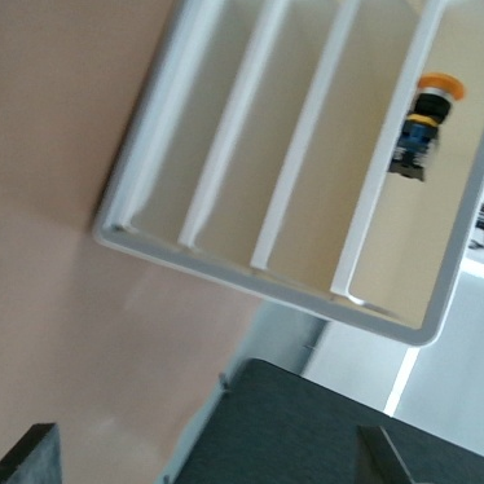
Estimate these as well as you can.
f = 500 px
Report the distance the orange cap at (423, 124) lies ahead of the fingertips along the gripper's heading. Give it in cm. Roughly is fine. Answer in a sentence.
Only counting the approach direction, the orange cap at (423, 124) is forward of the fingertip plane by 23 centimeters.
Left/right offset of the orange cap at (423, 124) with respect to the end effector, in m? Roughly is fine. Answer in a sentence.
Relative to the jaws, the side-to-side position of the orange cap at (423, 124) is 0.15 meters right.
